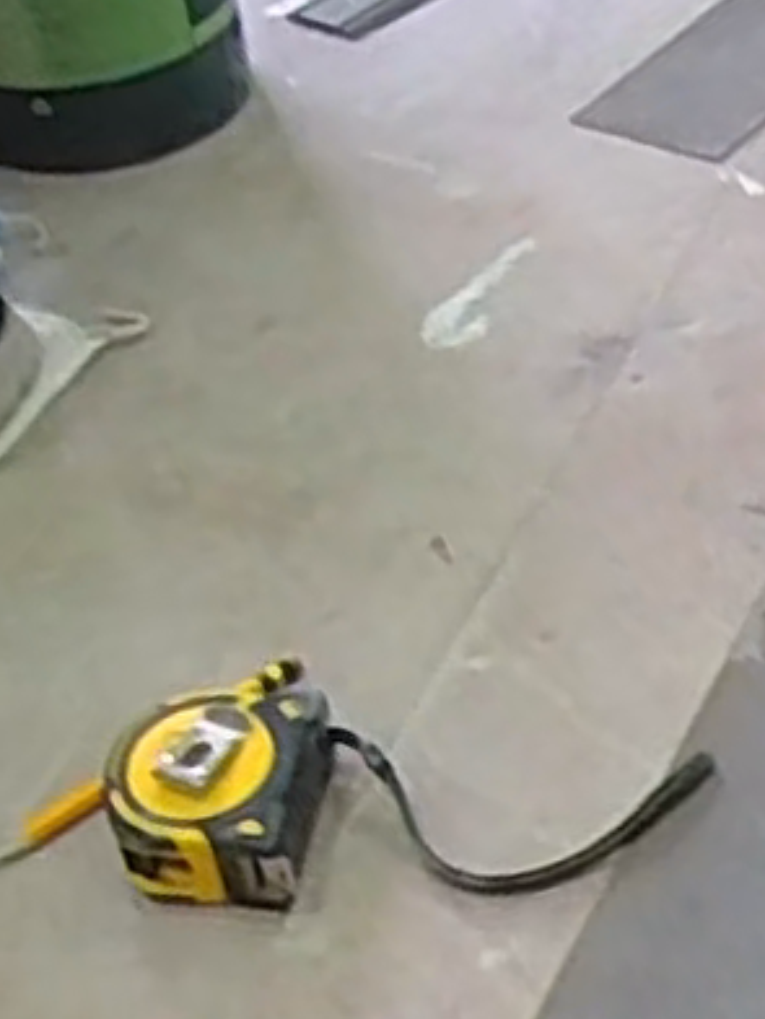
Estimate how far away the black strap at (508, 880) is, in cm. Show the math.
Edges: (329, 741), (715, 767)
Real size ≈ 12.6 cm
Apparent size = √((715 − 329)² + (767 − 741)²) = 387 px
Focal length ≈ 1700 px
Depth = focal length × real size ÷ apparent size = 1700 × 12.6 ÷ 387 = 55.3 cm
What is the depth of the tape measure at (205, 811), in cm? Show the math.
Edges: (105, 782), (331, 782)
Real size ≈ 7.3 cm
Apparent size = 331 − 105 = 226 px
Depth = focal length × real size ÷ apparent size = 1700 × 7.3 ÷ 226 = 54.9 cm
